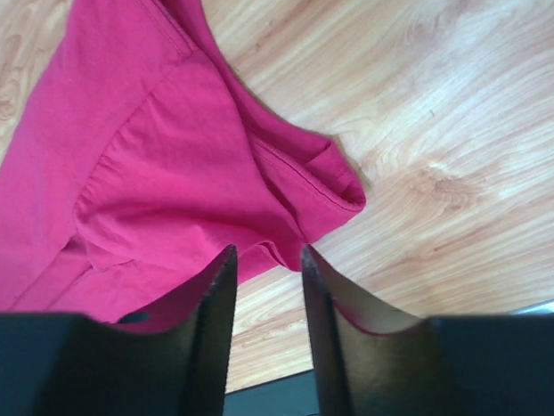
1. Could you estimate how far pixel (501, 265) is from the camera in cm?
23.9 cm.
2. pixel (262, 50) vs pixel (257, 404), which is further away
Pixel (257, 404).
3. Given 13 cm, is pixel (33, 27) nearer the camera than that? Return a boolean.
False
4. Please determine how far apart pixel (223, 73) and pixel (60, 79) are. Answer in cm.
12.3 cm.
